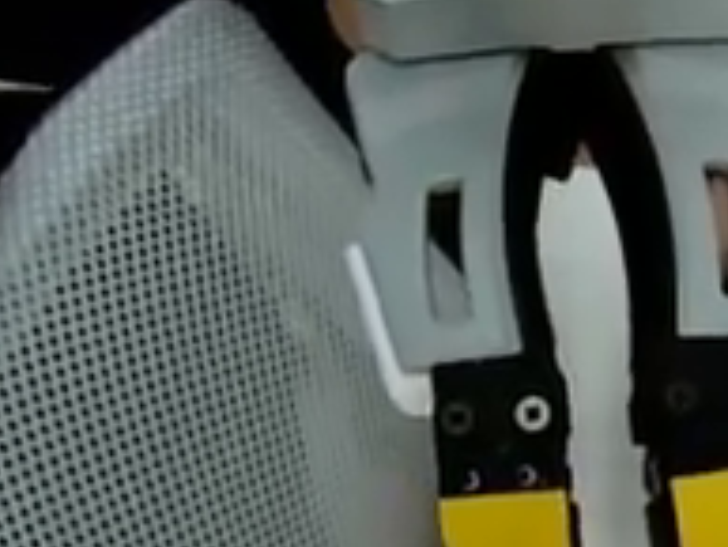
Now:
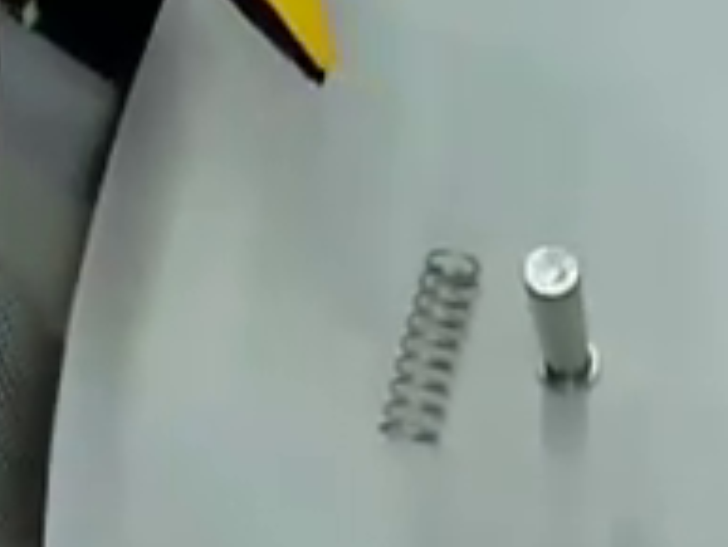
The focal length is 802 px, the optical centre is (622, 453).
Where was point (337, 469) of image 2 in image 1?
out of view
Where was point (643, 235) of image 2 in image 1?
out of view
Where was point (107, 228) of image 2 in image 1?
hidden
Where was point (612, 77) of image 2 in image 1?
out of view
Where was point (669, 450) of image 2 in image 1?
out of view
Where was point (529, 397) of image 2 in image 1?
out of view
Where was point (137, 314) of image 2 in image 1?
out of view
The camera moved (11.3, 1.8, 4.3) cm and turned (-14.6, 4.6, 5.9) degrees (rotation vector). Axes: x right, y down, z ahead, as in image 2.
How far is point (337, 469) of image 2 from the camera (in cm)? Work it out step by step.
Same point in image 1: out of view, so can't triangulate
Estimated depth ~ 20.6 cm
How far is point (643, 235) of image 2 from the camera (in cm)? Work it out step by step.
Same point in image 1: out of view, so can't triangulate
Estimated depth ~ 22.4 cm
